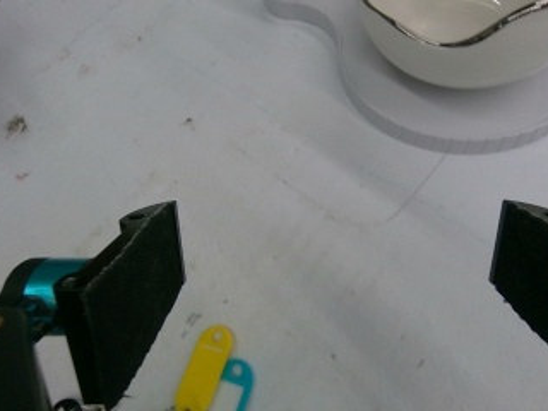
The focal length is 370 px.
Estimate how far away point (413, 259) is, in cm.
21.1
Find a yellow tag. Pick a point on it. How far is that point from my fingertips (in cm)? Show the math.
Where the fingertips would meet: pixel (327, 226), depth ≈ 11.2 cm
Yellow tag: pixel (201, 379), depth ≈ 19.4 cm
Ahead = object depth − fingertip depth = 19.4 − 11.2 = 8.2 cm
Right of the fingertips ≈ -5.9 cm
Down from the fingertips ≈ 8.5 cm
Distance = √(ahead² + right² + down²) = √(8.2² + (-5.9)² + 8.5²) = 13.2 cm
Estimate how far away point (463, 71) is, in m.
0.194
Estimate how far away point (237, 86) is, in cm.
28.8
